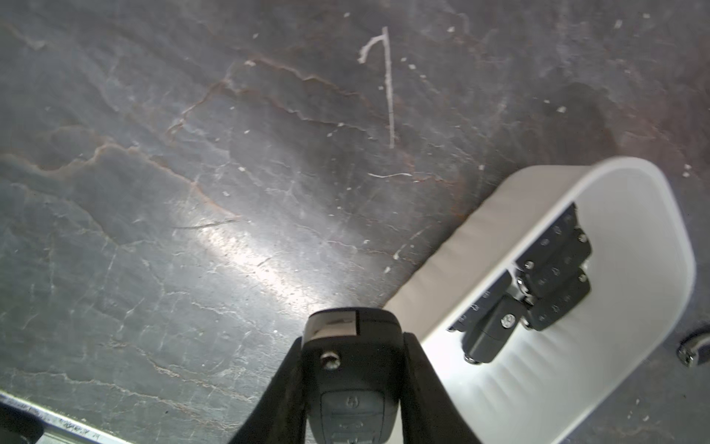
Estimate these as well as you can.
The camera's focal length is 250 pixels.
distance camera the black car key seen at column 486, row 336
~214 mm
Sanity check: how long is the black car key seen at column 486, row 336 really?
~67 mm
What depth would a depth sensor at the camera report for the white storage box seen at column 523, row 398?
~219 mm
